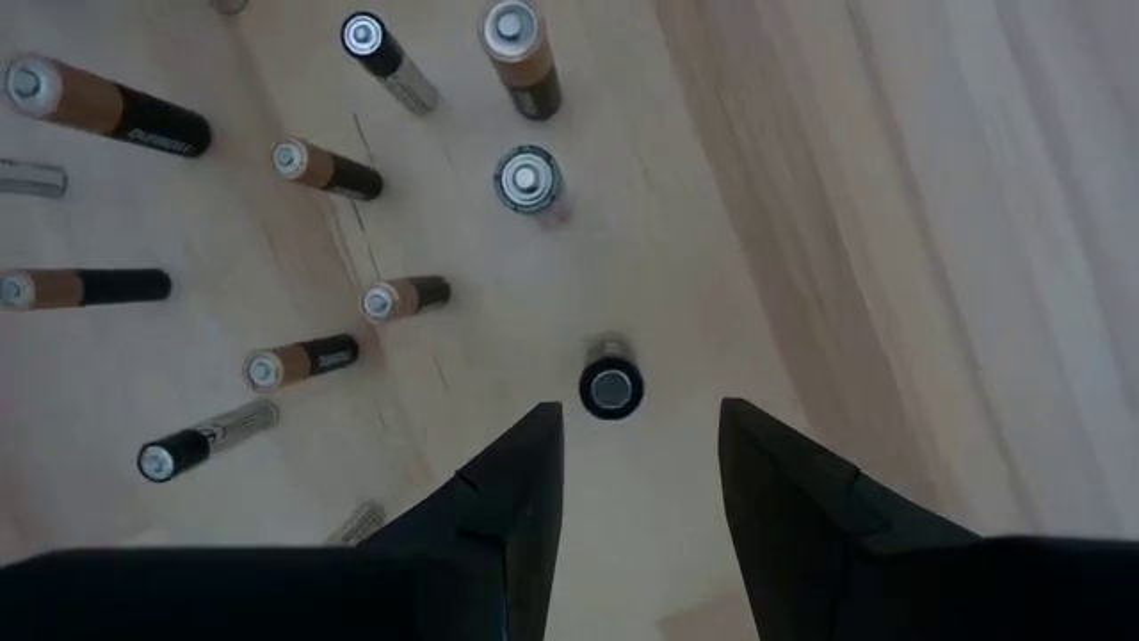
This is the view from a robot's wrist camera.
With the gripper opened to 3 cm, will the silver battery near 527,175 fit between the fingers?

Yep.

What's the z-distance of the copper battery near 306,162 from the camera?

12.8 cm.

